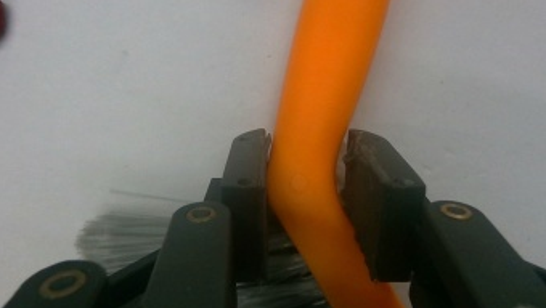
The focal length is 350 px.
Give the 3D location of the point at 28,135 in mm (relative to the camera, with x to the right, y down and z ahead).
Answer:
(-81, -6, 117)

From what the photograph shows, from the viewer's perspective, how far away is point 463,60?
107 millimetres

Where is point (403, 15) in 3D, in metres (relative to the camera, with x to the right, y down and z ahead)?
(0.042, -0.044, 0.111)

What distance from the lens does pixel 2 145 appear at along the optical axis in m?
0.12

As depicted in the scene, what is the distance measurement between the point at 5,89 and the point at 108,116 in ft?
0.13

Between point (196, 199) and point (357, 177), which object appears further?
point (196, 199)

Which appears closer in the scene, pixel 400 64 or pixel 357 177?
pixel 357 177

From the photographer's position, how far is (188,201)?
0.11 meters

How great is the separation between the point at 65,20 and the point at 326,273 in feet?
0.39

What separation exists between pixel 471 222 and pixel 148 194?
0.09 meters

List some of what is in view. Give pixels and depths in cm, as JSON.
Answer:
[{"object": "orange handle", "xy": [336, 50], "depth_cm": 8.7}]

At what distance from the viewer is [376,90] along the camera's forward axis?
108 mm

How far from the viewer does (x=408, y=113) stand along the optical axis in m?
0.11

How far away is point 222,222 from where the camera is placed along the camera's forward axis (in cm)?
6.7

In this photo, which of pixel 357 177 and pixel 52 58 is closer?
pixel 357 177

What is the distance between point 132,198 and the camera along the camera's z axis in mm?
110

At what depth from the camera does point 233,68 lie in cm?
11.4
